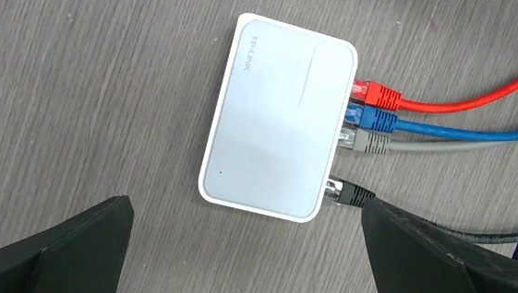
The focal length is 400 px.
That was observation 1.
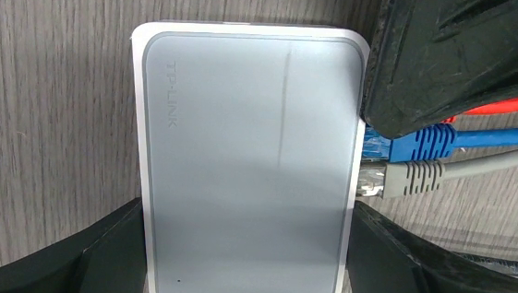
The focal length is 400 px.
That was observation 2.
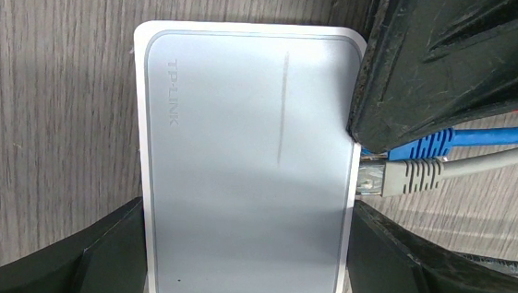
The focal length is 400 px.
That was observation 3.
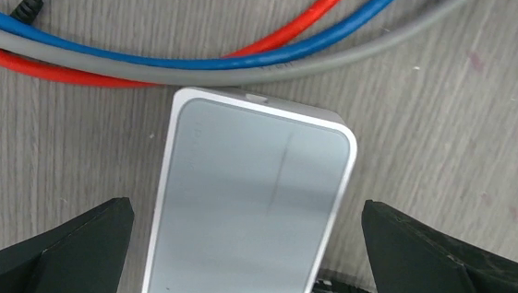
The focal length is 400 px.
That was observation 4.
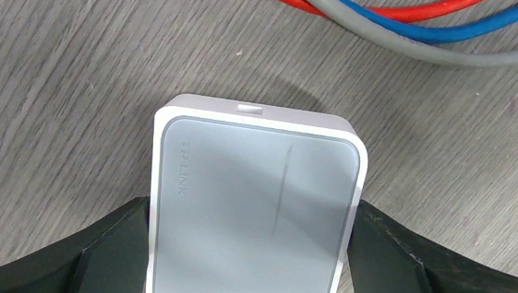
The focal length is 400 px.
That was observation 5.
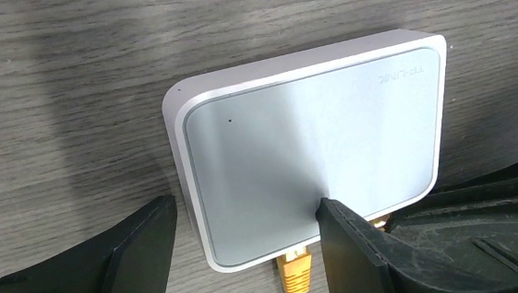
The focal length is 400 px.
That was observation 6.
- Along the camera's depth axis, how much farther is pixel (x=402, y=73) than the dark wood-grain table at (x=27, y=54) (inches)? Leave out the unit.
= 1.0
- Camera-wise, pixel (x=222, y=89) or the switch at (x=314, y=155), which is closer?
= pixel (x=222, y=89)
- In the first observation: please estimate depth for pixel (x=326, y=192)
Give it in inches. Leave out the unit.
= 9.1
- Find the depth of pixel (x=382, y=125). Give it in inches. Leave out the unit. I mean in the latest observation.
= 5.8
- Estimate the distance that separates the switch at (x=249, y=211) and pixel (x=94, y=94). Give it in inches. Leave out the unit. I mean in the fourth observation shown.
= 3.2
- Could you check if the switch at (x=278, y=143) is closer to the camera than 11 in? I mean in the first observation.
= yep
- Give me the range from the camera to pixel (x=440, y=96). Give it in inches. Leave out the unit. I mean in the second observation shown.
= 4.1
